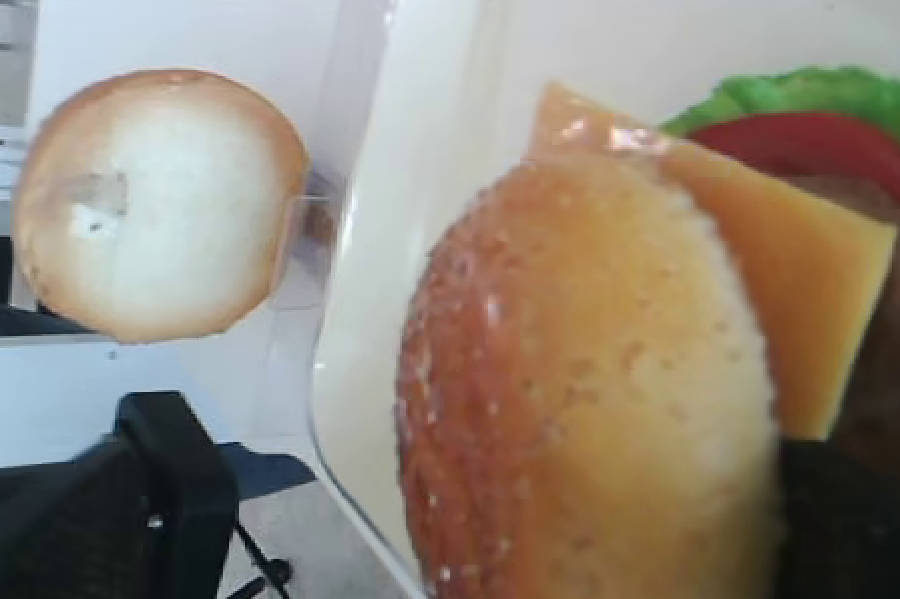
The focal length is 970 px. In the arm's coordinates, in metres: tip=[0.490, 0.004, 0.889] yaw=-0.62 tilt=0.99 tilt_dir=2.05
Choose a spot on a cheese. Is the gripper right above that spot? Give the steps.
Cheese: at (811, 257)
Where the gripper would land: (861, 449)
Gap right in the picture ~ 0.027 m, ignoring height (the point only appears left of the landing spot because of the viewpoint)
Gap up in the picture ~ 0.031 m
Picture right, in the arm's axes = (cos(yaw), sin(yaw)) = (cos(-0.62), sin(-0.62)) = (0.814, -0.581)
Picture up, in the arm's axes = (-sin(yaw), cos(yaw)) = (0.581, 0.814)
Move = gap right * picture right + gap up * picture up = 0.027 * (0.814, -0.581) + 0.031 * (0.581, 0.814) = (0.040, 0.010) m
New position = tip + move = (0.490, 0.004) + (0.040, 0.010) = (0.530, 0.014) m
Length of the move = sqrt(0.040**2 + 0.010**2) = 0.041 m
Lined up (within 0.02 m)? 0.041 >= 0.02, so no
